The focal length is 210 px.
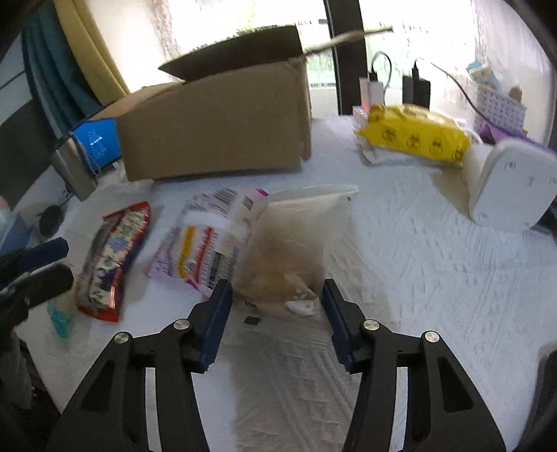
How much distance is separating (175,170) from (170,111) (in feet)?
0.26

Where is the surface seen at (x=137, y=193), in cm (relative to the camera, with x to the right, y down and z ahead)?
(-22.8, -5.5, 30.0)

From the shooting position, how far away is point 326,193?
0.362ft

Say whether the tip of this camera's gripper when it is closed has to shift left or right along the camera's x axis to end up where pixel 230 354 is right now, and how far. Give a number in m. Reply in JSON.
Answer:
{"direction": "left", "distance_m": 0.030}

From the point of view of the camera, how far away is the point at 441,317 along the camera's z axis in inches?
4.05

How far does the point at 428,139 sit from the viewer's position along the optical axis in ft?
0.56

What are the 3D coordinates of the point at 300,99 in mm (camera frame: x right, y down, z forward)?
(27, -133, 194)

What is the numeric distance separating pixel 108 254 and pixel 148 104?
18.8 centimetres

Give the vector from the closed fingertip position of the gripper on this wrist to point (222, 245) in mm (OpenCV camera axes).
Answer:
(-39, -23, 22)

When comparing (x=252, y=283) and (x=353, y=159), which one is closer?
(x=252, y=283)

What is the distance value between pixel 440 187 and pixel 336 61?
0.36 metres

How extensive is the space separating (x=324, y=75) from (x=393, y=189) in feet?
6.22

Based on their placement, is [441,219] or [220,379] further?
[441,219]

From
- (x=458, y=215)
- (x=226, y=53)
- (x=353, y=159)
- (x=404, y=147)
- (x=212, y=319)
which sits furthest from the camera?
(x=226, y=53)

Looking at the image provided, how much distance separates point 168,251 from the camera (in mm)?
167

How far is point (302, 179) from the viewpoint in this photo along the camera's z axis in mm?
235

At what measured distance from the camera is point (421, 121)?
167mm

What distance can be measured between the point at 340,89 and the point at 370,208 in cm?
36.2

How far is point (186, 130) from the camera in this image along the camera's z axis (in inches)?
8.56

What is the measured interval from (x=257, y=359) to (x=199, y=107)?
0.24 m

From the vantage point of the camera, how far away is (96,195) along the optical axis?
13.69 inches

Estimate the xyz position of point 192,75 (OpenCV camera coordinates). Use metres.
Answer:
(-0.172, -0.318, 0.340)

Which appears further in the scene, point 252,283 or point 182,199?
point 182,199

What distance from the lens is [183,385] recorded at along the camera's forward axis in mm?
47

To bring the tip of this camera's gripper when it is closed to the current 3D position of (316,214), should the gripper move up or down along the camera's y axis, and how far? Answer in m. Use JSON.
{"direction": "up", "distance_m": 0.043}

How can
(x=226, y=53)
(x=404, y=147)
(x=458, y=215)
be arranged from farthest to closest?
(x=226, y=53) > (x=404, y=147) > (x=458, y=215)

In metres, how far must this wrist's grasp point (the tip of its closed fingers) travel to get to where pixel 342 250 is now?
0.06
